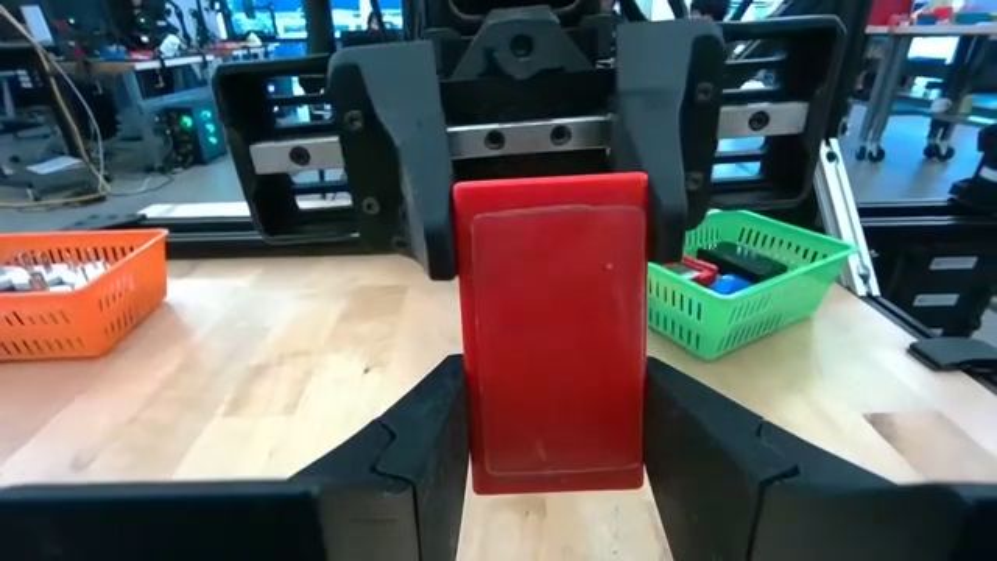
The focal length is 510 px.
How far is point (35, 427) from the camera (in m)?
0.284
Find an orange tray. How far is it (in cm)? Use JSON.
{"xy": [56, 324], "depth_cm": 32.6}
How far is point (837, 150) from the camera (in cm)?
45.4
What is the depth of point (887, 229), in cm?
49.4
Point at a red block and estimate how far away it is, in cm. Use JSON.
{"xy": [552, 231], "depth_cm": 8.8}
